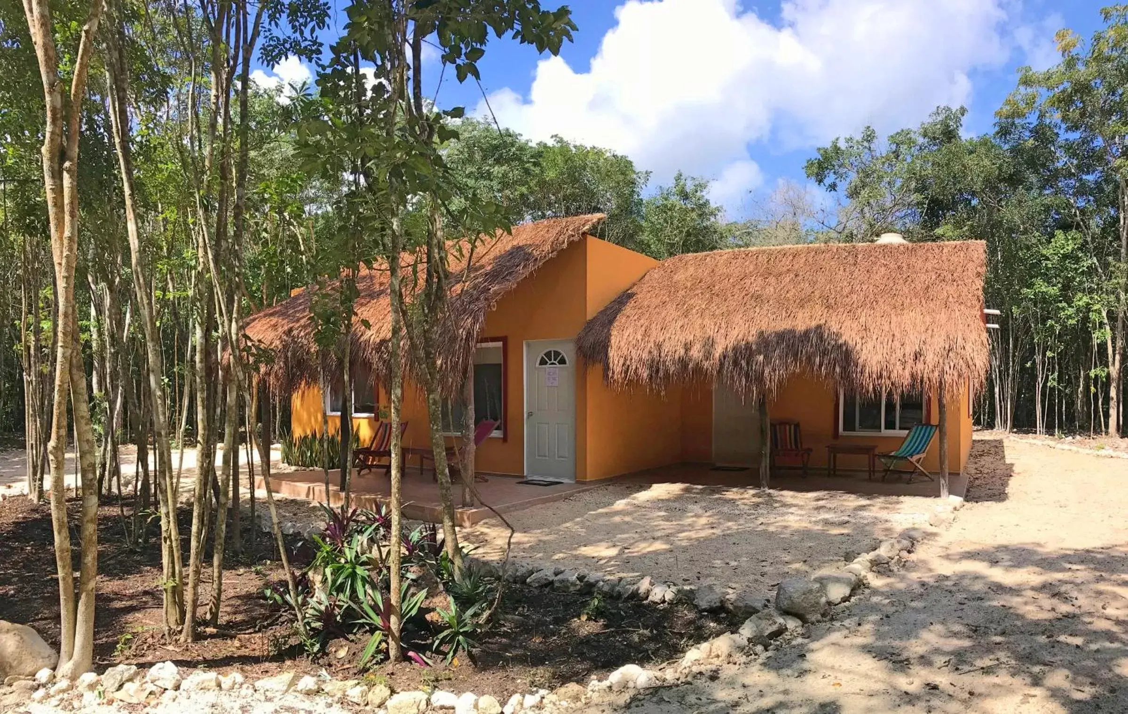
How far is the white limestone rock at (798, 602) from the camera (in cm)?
410.9
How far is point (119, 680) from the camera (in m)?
3.19
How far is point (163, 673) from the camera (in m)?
3.24
